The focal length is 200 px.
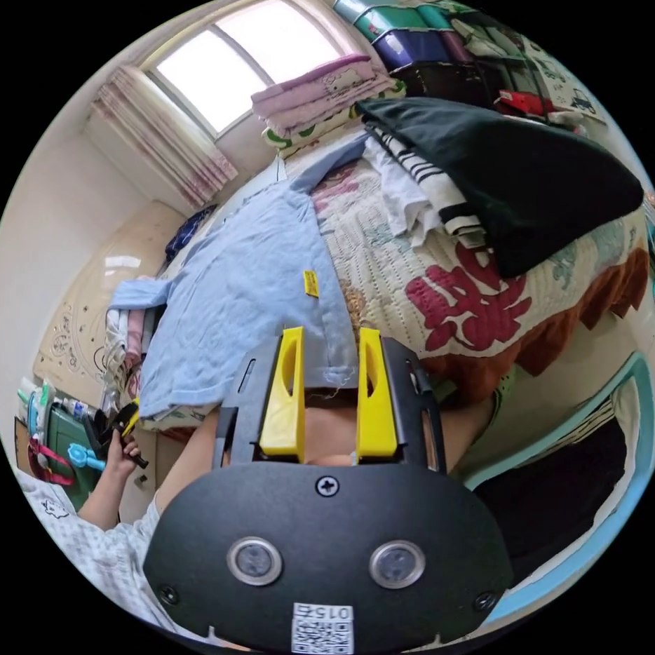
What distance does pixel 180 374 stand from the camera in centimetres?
29.0

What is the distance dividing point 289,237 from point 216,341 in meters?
0.232

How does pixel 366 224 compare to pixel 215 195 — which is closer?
pixel 366 224

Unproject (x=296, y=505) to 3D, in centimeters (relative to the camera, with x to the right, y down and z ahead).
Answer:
(-0.8, 4.6, 3.9)

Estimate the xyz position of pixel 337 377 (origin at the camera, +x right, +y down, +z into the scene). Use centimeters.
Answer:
(1.2, 5.7, 22.0)

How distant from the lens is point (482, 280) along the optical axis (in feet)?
0.591

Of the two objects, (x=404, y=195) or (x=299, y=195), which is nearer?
(x=404, y=195)

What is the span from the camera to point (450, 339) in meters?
0.209

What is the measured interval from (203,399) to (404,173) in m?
0.474

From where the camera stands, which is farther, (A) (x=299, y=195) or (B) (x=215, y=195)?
(B) (x=215, y=195)

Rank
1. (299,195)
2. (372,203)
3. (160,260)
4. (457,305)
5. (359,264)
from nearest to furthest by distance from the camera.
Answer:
(457,305)
(359,264)
(372,203)
(299,195)
(160,260)

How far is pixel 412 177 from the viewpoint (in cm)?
22.3

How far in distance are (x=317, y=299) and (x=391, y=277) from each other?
9.7 cm

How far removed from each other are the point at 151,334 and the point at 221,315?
2.090ft

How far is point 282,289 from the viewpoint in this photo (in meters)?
0.270

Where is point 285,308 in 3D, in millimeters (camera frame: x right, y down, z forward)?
(-53, -24, 247)

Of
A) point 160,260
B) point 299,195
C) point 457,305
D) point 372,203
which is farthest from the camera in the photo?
point 160,260

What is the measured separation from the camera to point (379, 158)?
33.4 centimetres

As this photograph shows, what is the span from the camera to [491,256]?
0.177 m

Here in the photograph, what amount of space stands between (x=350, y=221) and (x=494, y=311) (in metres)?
0.254

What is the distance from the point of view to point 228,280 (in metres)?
0.369

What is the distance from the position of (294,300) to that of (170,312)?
0.550 m

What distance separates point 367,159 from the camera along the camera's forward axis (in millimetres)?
401
